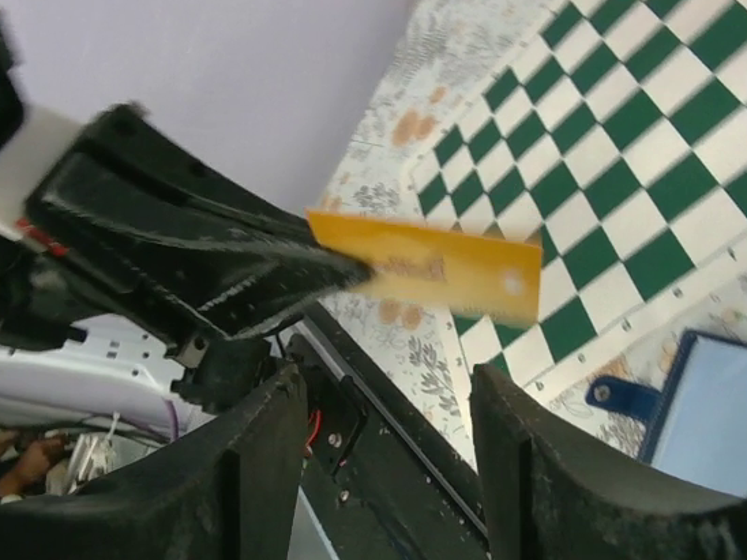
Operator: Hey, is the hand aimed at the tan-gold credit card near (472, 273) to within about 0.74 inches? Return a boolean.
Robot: False
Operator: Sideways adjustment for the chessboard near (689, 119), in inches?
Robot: Estimate: 7.7 inches to the right.
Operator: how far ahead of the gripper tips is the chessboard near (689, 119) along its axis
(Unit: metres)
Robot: 0.256 metres from the fingertips.
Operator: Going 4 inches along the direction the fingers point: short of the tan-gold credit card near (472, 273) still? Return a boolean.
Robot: False
